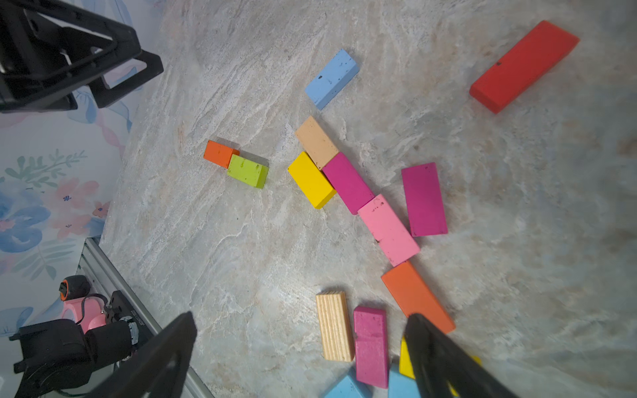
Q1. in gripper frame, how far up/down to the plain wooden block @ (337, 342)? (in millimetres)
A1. Go 137mm down.

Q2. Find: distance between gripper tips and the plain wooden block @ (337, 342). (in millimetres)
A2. 162mm away.

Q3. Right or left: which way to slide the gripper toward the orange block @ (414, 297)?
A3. Right, judging by the image.

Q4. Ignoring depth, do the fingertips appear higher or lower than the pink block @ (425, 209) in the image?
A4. The fingertips are lower in the image.

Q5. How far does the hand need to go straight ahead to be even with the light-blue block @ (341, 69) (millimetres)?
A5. Still 231mm.

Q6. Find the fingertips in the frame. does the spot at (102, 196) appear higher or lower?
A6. The spot at (102, 196) is higher in the frame.

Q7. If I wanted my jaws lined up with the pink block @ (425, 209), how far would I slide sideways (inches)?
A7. Just about 4.3in to the right.

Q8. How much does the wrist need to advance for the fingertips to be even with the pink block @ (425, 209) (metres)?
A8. I'd say 0.114m.

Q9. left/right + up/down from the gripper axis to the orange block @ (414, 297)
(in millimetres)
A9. It's 97mm to the right and 74mm down.

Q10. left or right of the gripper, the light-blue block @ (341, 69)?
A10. That's right.

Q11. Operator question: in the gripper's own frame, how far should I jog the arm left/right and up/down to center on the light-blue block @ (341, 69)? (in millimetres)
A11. Move 41mm to the right and 98mm up.

